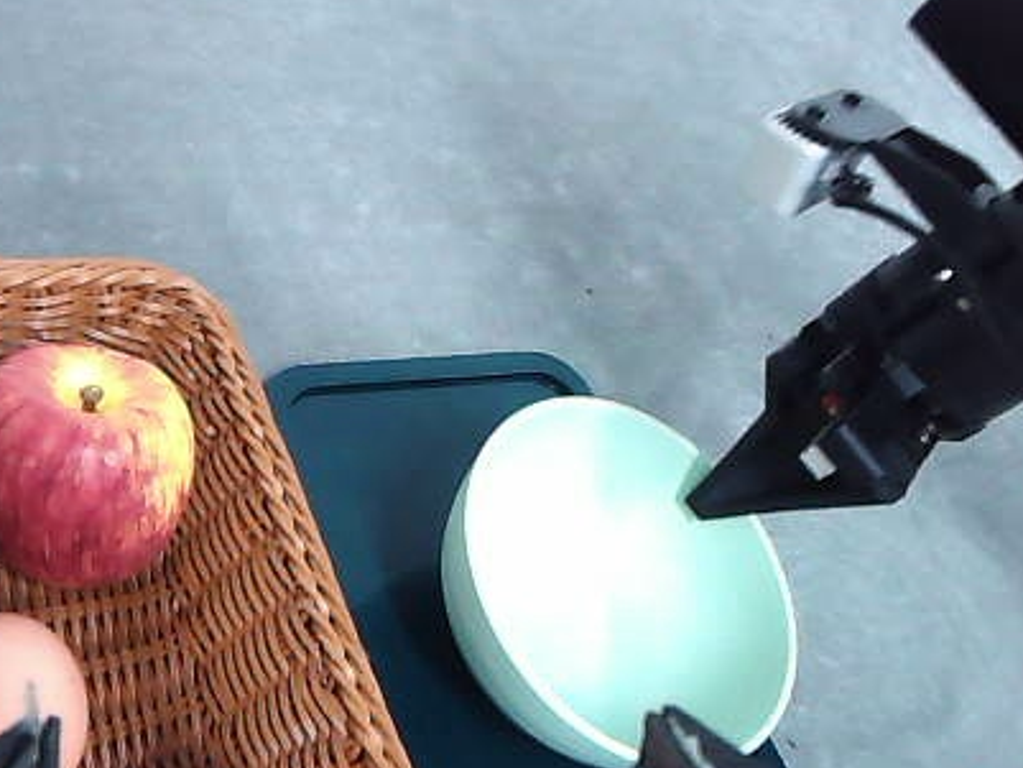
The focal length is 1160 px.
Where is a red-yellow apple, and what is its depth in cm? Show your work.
Location: (82, 429)
Endpoints: (79, 345), (79, 585)
Apparent size = 585 - 345 = 240 px
Physical size ≈ 7.6 cm
Depth = focal length · physical size / apparent size = 1160 · 7.6 / 240 = 36.7 cm
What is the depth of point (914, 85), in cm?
86.6
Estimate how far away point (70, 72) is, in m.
0.55
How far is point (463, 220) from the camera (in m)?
0.59
